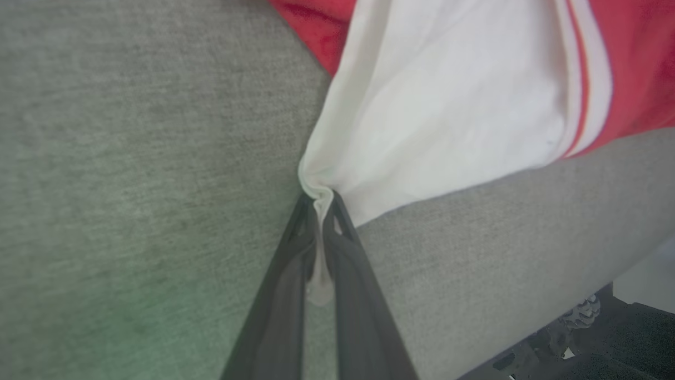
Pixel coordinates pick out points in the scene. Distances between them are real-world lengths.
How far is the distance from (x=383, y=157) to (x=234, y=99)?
0.051 m

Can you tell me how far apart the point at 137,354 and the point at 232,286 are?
0.125 feet

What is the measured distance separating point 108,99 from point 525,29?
5.54 inches

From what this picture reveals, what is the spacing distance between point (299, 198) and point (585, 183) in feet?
0.490

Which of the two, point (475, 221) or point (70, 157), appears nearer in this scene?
point (70, 157)

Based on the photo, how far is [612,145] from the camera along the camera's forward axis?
0.139 metres

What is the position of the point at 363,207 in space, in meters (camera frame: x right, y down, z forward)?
(0.009, 0.006, 0.099)

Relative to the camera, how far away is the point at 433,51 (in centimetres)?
8.9

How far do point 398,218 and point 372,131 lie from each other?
36mm

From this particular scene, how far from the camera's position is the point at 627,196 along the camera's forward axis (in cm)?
15.9

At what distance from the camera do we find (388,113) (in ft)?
0.293

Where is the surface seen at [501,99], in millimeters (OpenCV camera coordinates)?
(63, -35, 103)

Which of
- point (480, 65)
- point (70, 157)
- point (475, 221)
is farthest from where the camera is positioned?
point (475, 221)

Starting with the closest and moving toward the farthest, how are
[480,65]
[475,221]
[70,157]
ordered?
[70,157]
[480,65]
[475,221]

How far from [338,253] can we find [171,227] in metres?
0.050

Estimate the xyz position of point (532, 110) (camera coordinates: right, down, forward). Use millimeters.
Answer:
(79, -32, 109)

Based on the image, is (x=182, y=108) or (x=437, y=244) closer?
(x=182, y=108)

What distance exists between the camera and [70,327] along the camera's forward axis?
7.7cm

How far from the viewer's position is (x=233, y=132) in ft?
0.253

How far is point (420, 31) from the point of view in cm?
8.5

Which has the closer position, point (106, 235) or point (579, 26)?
point (106, 235)

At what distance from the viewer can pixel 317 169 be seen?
88mm

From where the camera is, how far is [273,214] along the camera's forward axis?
88 mm
